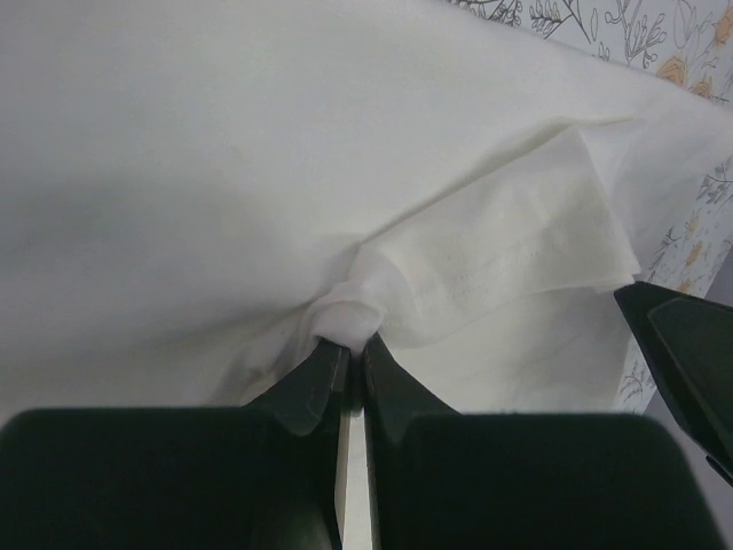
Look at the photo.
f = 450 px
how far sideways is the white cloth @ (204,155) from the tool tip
left: 34 millimetres
